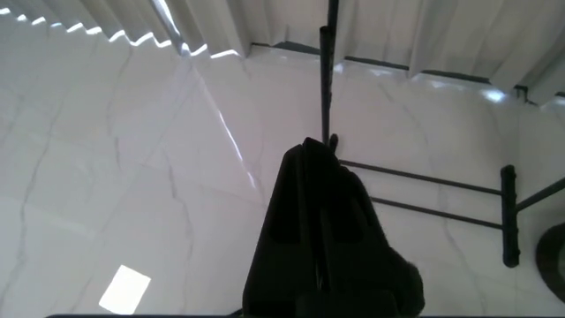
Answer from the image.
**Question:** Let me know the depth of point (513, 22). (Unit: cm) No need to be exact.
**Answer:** I'd say 115 cm.

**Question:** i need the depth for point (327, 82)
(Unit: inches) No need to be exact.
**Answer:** That's 30 in.

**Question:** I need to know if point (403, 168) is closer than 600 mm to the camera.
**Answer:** no

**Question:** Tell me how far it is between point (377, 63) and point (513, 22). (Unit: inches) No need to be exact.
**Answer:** The distance is about 22 in.

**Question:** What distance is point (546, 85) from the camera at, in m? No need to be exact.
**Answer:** Estimated at 1.24 m.

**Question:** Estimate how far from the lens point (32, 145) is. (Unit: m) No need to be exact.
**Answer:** About 1.50 m.

